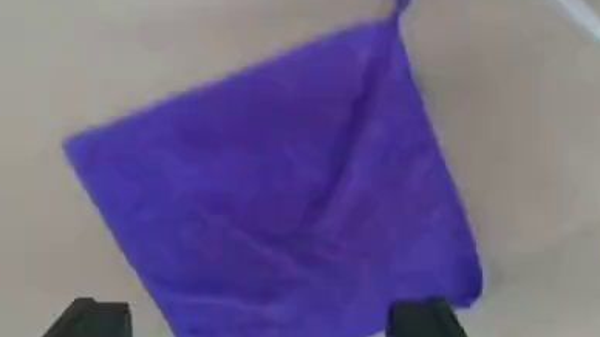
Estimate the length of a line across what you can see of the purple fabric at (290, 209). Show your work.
Actual size ≈ 28.7 cm
Edge pixels: (144, 283), (434, 138)
Size in the image = √((434 − 144)² + (283 − 138)²) = 324 px
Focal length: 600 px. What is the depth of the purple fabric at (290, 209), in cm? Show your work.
Depth = focal length × actual size ÷ size in the image = 600 × 28.7 ÷ 324 = 53.1 cm
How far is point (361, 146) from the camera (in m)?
0.490
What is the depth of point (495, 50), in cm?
46.3
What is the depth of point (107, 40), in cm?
46.1
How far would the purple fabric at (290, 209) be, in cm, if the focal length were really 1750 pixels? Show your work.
Depth = focal length × actual size ÷ size in the image = 1750 × 28.7 ÷ 324 = 155.0 cm
